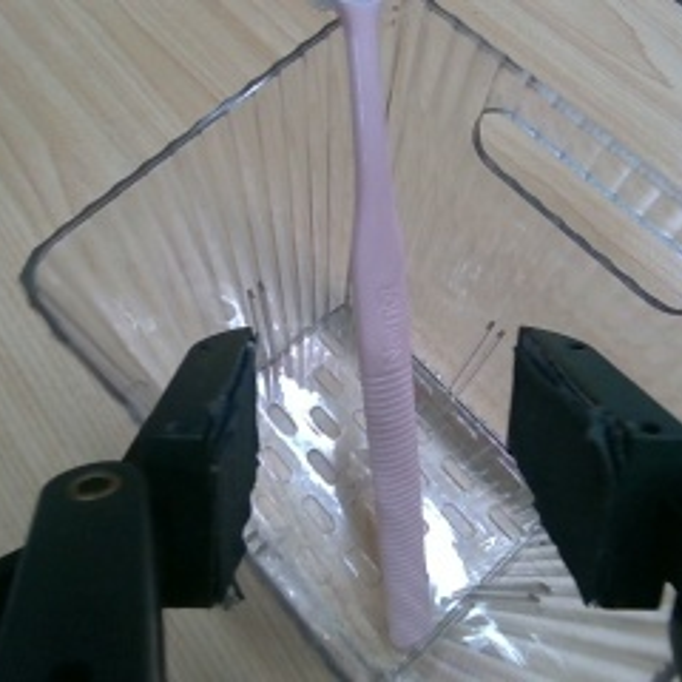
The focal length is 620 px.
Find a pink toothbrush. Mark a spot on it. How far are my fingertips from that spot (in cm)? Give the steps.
Where the fingertips would meet: at (379, 388), depth ≈ 11.2 cm
Pink toothbrush: at (385, 385), depth ≈ 13.7 cm
Ahead = object depth - fingertip depth = 13.7 - 11.2 = 2.5 cm
Right of the fingertips ≈ 0.3 cm
Down from the fingertips ≈ 0.1 cm
Total distance = sqrt(ahead^2 + right^2 + down^2) = sqrt(2.5^2 + 0.3^2 + 0.1^2) = 2.5 cm
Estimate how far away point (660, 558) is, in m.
0.075
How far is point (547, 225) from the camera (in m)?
0.126
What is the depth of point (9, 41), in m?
0.265
